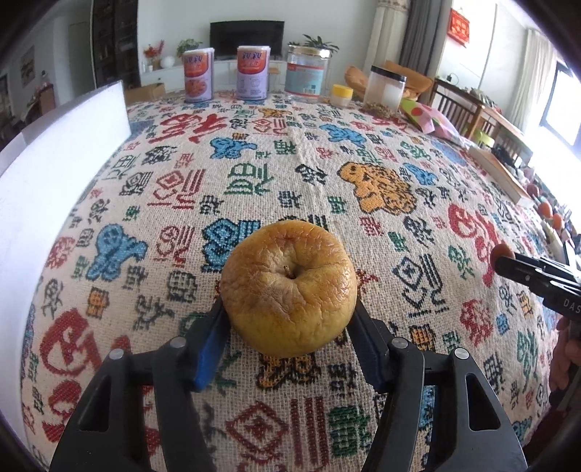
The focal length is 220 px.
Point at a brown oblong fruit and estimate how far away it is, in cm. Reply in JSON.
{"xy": [289, 281], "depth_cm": 8.8}
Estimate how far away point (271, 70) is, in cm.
195.7
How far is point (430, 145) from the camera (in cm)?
36.1
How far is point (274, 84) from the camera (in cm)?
209.9
